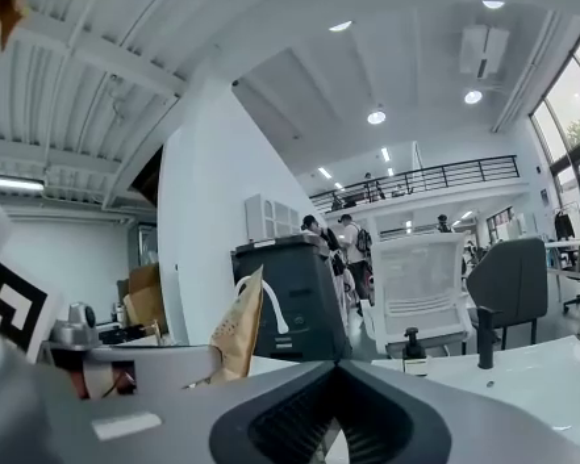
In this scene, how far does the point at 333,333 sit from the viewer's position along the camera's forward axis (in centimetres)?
99.0

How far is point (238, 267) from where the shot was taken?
1.203 meters

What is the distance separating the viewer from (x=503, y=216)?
3.678m

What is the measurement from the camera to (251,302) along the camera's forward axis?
7.12 inches

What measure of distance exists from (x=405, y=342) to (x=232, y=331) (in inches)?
33.66

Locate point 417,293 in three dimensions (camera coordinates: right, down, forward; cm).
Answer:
(57.5, 27.4, 74.4)

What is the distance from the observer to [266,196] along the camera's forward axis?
2.790 meters

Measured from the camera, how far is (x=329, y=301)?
1097 mm

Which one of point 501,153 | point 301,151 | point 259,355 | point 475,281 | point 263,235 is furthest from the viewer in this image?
point 301,151

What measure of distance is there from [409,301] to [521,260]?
1.776 feet

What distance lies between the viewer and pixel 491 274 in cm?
54.9

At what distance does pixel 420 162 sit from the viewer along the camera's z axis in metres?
4.953

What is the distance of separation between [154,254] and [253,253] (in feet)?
6.385

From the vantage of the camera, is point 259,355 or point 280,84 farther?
point 280,84

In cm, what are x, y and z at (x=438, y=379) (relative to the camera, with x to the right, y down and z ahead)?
(36.3, 37.1, 32.1)

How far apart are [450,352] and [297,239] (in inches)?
56.26

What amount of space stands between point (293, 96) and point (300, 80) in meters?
0.500

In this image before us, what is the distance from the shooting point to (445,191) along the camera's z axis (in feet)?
13.735

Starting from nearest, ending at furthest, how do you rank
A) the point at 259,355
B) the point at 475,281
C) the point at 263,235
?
the point at 475,281 < the point at 259,355 < the point at 263,235

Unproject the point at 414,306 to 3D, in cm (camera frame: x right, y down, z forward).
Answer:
(56.5, 33.8, 74.1)

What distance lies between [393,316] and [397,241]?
1.191 feet

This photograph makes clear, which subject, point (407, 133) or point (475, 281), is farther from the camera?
point (407, 133)

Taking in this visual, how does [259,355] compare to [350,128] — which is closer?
[259,355]
